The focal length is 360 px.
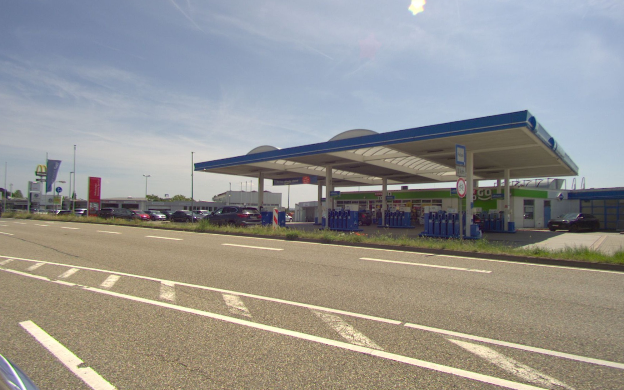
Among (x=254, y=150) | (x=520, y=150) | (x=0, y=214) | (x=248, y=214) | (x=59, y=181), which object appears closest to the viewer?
(x=248, y=214)

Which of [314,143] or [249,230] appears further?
[314,143]

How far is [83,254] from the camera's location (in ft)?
34.4

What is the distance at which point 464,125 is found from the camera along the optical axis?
55.4ft

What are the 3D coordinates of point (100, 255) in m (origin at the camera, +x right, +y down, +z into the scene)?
(-6.13, 1.71, 10.05)

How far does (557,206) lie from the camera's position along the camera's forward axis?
117 feet

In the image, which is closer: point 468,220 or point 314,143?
point 468,220

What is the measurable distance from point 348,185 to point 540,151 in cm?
2451

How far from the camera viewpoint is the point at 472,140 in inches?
741

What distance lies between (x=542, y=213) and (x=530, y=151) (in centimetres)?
1666

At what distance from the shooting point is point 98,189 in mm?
34487

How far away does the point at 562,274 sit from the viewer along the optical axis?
6.99 metres

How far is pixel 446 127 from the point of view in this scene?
57.2ft

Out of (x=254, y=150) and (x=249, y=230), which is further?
(x=254, y=150)

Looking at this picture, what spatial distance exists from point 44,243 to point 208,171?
19655 millimetres

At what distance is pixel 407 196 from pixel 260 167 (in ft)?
60.0

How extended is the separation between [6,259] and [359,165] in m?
22.6

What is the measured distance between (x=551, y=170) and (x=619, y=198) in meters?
9.04

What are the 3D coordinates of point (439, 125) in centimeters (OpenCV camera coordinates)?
(617, -326, 1761)

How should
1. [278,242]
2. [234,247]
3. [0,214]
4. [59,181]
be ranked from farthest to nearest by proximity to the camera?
[0,214] → [59,181] → [278,242] → [234,247]

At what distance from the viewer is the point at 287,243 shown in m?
12.9

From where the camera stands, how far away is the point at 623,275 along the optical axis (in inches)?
273

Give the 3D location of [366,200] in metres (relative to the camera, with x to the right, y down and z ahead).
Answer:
(6.62, 0.69, 43.72)
